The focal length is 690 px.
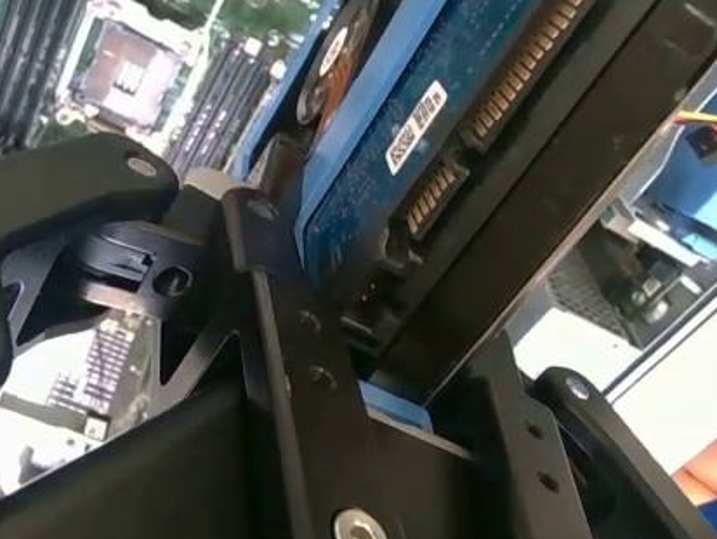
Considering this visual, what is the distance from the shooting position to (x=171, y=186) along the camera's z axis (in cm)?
10.3

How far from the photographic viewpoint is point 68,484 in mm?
63

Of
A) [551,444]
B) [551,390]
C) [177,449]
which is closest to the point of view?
[177,449]

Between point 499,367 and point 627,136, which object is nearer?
point 627,136

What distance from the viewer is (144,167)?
0.331 ft

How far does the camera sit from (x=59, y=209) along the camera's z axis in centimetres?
8.3

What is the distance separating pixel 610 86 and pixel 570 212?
0.67 inches

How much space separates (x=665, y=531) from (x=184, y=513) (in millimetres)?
67

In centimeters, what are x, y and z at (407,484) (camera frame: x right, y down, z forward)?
(0.6, 2.6, 8.5)

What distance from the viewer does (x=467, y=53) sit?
0.321ft

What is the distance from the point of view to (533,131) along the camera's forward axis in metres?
0.09

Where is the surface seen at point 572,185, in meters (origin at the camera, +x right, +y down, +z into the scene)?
(0.028, -0.011, 0.091)

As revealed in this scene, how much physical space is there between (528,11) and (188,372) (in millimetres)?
67

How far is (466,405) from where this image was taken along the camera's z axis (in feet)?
0.34

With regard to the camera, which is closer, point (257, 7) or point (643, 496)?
point (643, 496)

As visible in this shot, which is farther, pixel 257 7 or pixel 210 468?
pixel 257 7

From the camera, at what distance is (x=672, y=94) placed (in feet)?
0.28

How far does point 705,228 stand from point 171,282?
314mm

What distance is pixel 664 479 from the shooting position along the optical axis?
0.348ft

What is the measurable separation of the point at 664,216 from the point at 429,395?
28.6cm

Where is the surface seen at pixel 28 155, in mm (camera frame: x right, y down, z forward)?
(-45, -15, 90)

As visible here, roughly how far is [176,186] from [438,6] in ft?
0.17

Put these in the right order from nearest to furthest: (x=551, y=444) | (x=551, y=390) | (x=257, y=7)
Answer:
(x=551, y=444)
(x=551, y=390)
(x=257, y=7)
